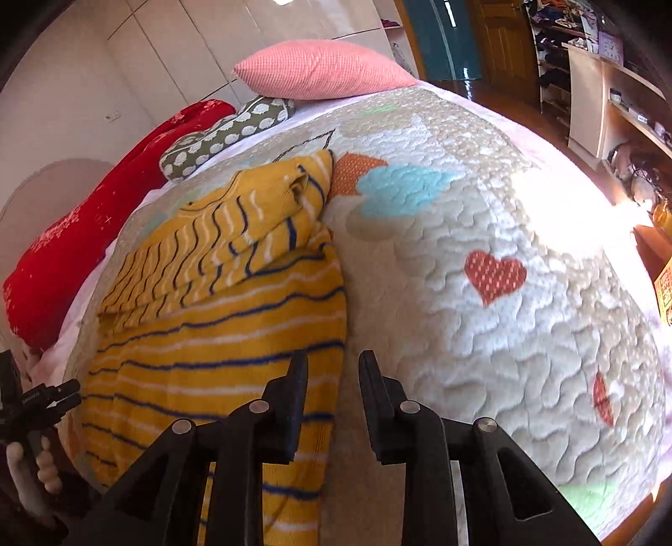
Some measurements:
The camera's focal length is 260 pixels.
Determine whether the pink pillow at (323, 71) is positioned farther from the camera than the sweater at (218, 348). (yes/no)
yes

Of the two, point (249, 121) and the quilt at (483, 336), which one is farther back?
point (249, 121)

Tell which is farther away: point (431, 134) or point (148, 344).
point (431, 134)

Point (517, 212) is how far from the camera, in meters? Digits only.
0.163

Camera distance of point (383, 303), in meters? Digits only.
0.164

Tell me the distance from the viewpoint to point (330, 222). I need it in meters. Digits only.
0.231

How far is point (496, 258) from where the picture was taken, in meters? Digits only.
0.150

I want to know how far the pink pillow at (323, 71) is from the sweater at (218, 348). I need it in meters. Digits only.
0.560

